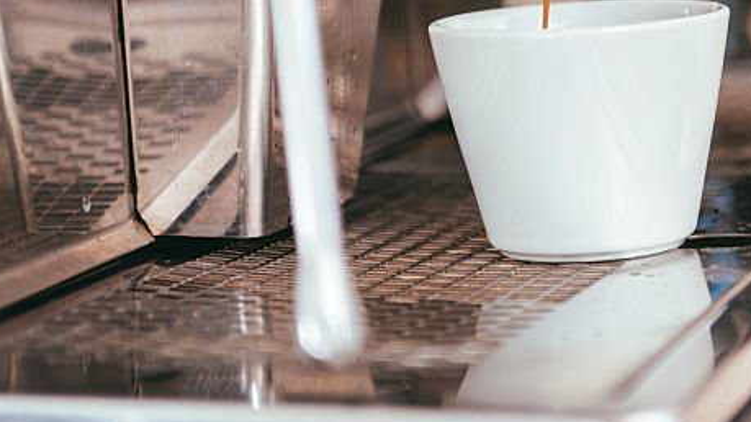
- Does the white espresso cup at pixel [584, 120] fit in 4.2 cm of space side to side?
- No
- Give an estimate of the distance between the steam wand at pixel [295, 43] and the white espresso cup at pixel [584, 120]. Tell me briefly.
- Roughly 10.5 cm.
